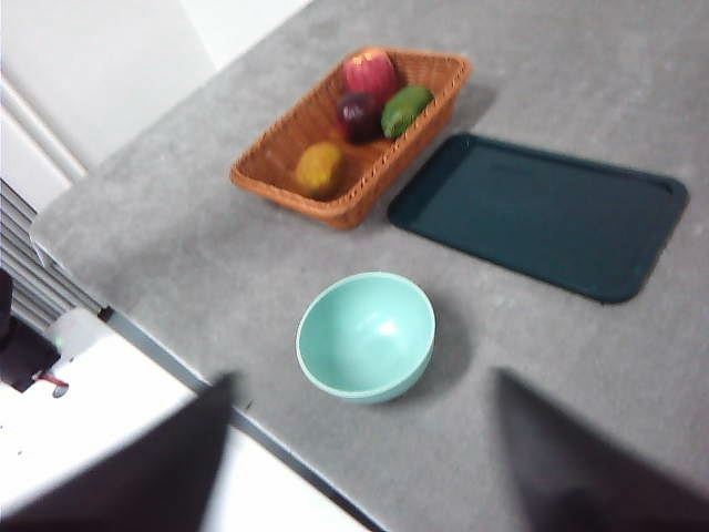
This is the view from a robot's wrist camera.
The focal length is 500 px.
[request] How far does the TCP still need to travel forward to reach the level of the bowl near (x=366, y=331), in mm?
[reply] 305 millimetres
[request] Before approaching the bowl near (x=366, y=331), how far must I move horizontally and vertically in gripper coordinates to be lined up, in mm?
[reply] 2 millimetres to the right, 154 millimetres down
